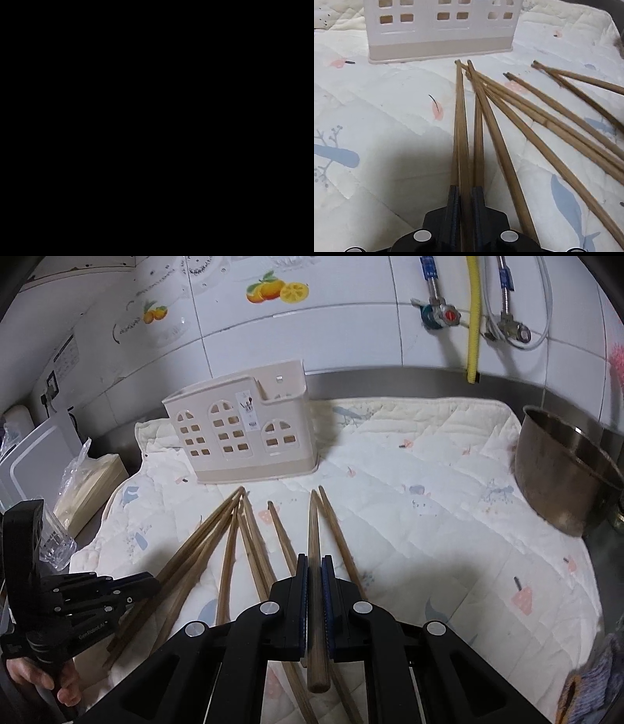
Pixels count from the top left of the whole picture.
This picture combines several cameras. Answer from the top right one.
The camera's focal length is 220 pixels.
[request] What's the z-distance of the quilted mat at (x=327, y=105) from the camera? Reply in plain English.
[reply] The estimated depth of the quilted mat at (x=327, y=105) from the camera is 17.9 centimeters.
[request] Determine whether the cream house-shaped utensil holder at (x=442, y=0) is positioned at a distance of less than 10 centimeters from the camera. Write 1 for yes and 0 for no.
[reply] 0
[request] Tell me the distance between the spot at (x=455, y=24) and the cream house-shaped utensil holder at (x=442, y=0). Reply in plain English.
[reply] Straight-line distance, the spot at (x=455, y=24) to the cream house-shaped utensil holder at (x=442, y=0): 3.3 centimeters.
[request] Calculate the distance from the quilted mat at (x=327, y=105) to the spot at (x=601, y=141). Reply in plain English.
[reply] Measured point to point, the quilted mat at (x=327, y=105) and the spot at (x=601, y=141) are 26.5 centimeters apart.
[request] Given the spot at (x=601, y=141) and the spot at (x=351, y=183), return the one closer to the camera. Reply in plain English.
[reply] Between the spot at (x=601, y=141) and the spot at (x=351, y=183), the one that comes first in depth is the spot at (x=351, y=183).
